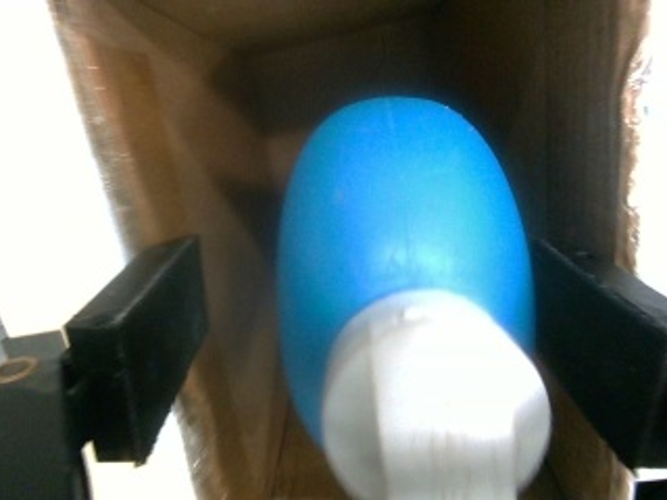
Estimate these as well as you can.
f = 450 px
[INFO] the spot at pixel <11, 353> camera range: 31.0 cm
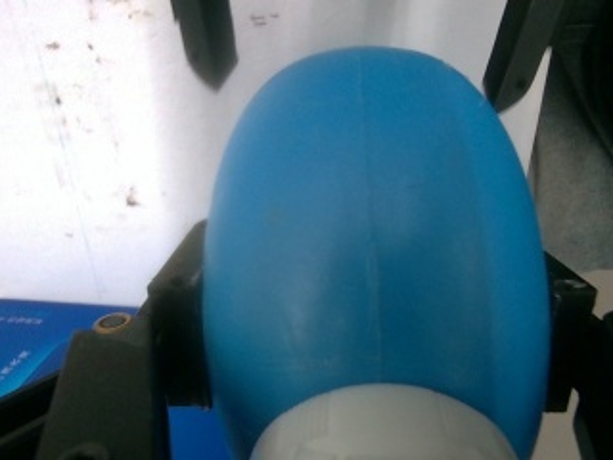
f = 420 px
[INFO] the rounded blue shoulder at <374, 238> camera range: 6.6 cm
